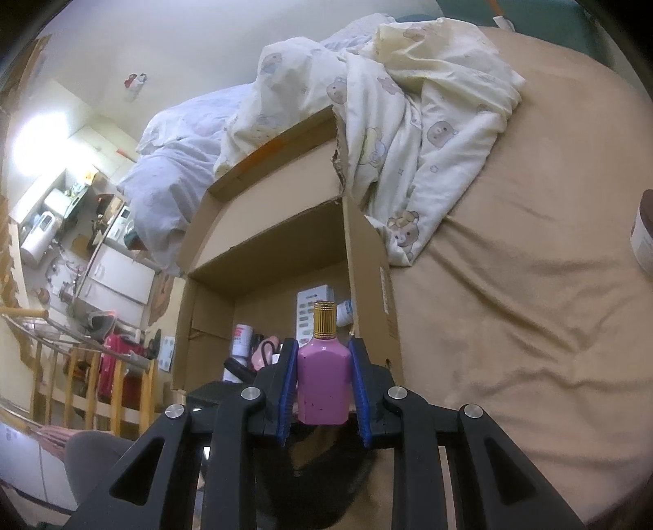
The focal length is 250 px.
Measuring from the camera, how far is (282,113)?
0.372m

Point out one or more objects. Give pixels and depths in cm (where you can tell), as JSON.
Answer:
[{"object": "tan sheet", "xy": [510, 326], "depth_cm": 18.5}, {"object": "brown-and-white jar", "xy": [645, 232]}, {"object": "box", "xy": [367, 285], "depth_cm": 20.9}, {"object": "upright pink bottle", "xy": [325, 379], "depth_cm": 10.6}, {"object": "crumpled bear-print blanket", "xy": [408, 122], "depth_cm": 29.5}]

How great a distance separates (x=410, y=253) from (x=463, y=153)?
0.154 m

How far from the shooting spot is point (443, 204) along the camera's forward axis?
0.262 m

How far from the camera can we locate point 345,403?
108 millimetres

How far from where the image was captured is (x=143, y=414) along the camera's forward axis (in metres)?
1.151

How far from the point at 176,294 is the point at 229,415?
7.363 ft

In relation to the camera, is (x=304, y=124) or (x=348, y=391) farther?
(x=304, y=124)

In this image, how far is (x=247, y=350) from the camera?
35.4 cm

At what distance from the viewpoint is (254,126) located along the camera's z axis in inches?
15.15

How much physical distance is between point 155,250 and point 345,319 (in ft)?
1.853

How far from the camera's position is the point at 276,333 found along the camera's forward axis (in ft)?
1.146

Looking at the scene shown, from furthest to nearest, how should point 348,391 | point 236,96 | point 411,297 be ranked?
point 236,96
point 411,297
point 348,391

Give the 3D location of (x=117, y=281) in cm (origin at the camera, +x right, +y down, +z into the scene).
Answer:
(-225.0, -1.0, 203.9)

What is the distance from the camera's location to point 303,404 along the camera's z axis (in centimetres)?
10.8

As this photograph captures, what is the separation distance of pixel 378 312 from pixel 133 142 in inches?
86.12

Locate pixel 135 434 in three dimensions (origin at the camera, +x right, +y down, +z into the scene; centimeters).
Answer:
(-135.0, 108.5, 115.1)

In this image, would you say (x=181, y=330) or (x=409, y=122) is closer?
(x=409, y=122)
